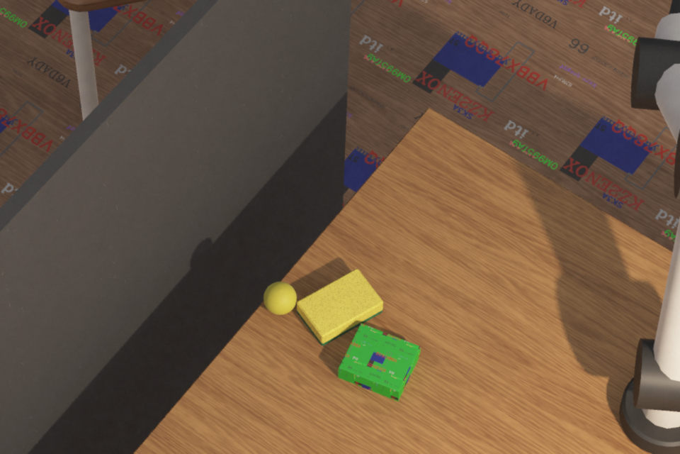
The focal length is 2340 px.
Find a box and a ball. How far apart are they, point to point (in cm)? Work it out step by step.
Box: at (379, 362), depth ≈ 297.4 cm
Ball: at (280, 298), depth ≈ 300.6 cm
Difference across the image ≈ 15.0 cm
Depth difference = 300.6 − 297.4 = 3.2 cm
Distance = √(difference across the image² + depth difference²) = √(15.0² + 3.2²) = 15.3 cm
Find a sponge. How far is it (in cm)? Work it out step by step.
Position in the image: (339, 307)
Edges: (307, 325), (372, 288)
Span in pixels = √((372 − 307)² + (325 − 288)²) = 75 px
Real span ≈ 10.0 cm
Depth = focal length × real span / span in pixels = 2340 × 10.0 / 75 = 312.0 cm
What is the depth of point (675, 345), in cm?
279.7
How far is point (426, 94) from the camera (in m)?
3.977
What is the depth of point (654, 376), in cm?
283.7
